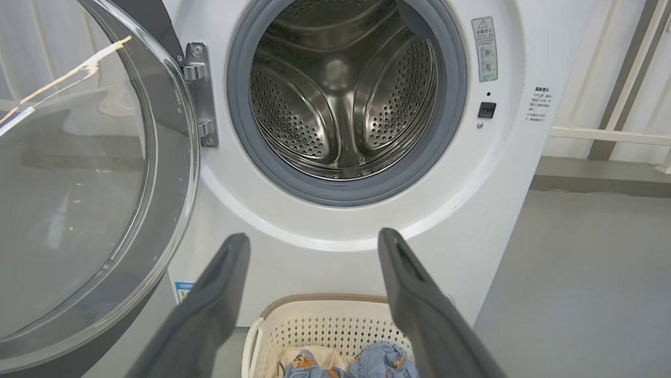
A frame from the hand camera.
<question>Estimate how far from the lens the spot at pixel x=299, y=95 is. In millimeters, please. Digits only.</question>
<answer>754</answer>
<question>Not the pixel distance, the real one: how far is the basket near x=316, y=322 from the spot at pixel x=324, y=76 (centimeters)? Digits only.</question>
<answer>52.0</answer>
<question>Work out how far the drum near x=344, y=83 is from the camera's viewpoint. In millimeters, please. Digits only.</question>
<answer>751</answer>
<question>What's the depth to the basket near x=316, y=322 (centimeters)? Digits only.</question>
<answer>57.5</answer>
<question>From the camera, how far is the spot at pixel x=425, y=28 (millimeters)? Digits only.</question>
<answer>426</answer>
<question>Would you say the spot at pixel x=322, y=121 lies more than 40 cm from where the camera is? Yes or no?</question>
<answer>Yes</answer>
